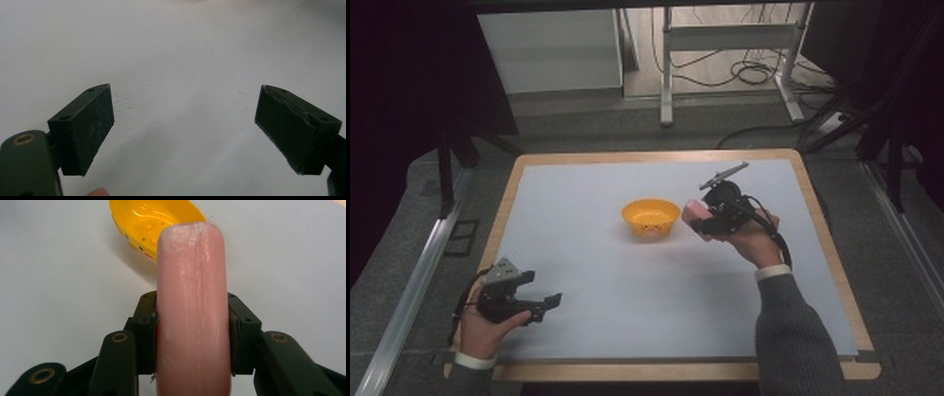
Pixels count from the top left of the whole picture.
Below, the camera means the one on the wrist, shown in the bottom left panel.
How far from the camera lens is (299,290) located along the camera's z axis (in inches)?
8.53

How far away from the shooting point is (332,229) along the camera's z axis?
0.244 m

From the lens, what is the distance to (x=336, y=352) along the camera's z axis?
0.194 m

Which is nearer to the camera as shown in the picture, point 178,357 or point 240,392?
point 178,357

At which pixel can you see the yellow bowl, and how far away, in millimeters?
[148, 221], 223 millimeters

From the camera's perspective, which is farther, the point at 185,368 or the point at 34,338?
the point at 34,338

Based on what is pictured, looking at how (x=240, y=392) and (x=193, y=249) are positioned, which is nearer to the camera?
(x=193, y=249)

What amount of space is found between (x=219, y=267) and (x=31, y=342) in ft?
0.744

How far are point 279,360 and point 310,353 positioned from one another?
0.177 metres

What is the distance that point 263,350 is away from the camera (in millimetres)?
68

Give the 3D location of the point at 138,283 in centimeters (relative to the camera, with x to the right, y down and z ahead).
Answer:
(-4.1, -1.7, 22.6)

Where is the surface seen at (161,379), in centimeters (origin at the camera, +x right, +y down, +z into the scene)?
(-0.5, 3.3, 7.9)

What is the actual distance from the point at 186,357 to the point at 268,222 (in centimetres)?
24.7

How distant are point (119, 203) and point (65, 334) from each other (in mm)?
156

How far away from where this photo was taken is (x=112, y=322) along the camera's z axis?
0.212 metres

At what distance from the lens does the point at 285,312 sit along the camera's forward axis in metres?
0.209

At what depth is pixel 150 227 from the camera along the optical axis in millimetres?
222

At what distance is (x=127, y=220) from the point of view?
0.212 m
